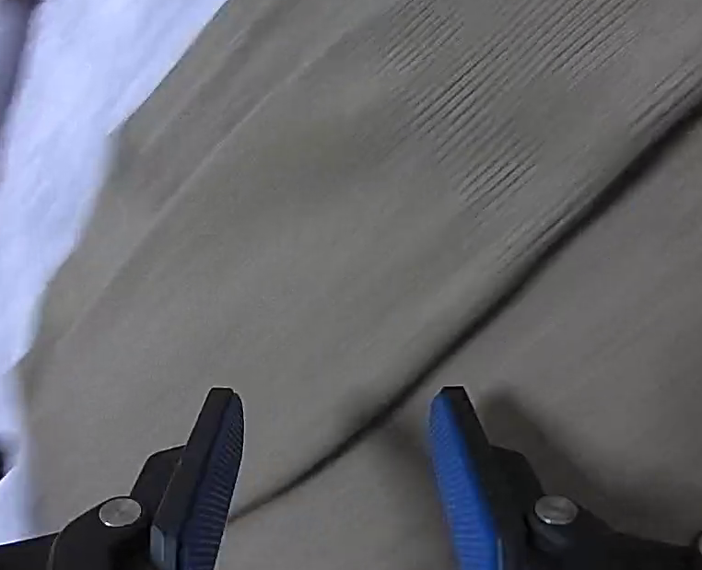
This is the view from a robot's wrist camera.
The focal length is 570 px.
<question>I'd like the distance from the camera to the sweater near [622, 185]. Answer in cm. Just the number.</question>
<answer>12.0</answer>
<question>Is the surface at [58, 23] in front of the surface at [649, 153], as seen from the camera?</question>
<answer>No.</answer>
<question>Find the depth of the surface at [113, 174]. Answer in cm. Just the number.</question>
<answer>28.0</answer>
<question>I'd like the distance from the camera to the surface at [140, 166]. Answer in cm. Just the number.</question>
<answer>25.8</answer>
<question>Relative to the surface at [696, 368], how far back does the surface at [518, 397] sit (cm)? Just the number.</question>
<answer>2.8</answer>
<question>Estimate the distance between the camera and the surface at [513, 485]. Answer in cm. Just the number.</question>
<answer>8.9</answer>
